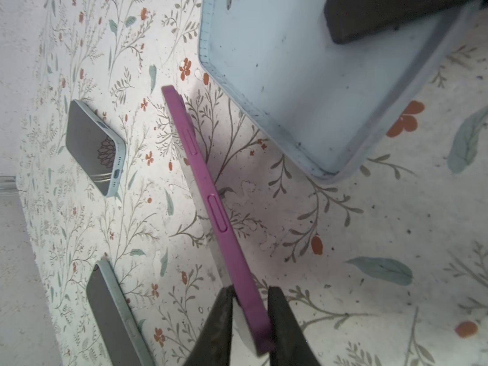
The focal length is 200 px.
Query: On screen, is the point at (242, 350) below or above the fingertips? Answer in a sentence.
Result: In the photo, the point at (242, 350) is below the fingertips.
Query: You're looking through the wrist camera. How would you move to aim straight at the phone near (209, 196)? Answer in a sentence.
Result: Shift 1.8 centimetres to the left and 3.9 centimetres up.
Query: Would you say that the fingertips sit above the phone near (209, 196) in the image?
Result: No.
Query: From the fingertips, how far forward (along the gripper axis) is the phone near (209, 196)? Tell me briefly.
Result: 2.1 centimetres from the fingertips.
